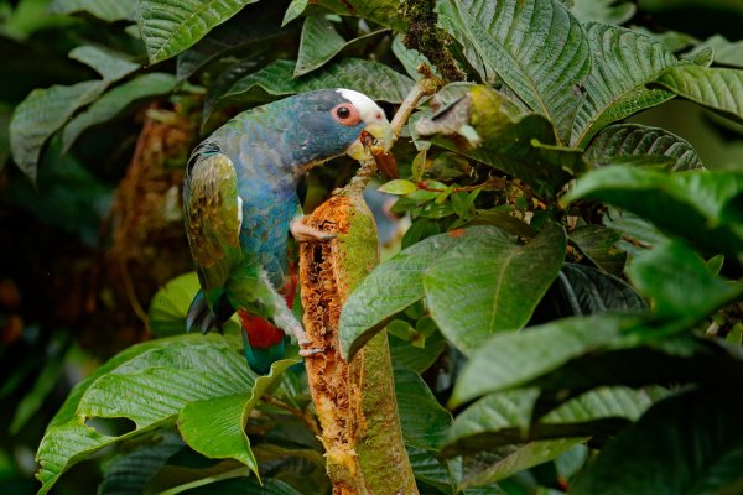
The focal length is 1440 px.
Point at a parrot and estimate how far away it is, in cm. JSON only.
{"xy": [265, 209], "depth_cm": 112.6}
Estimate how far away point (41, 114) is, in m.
1.218
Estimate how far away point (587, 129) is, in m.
0.919
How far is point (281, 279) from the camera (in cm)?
115.0
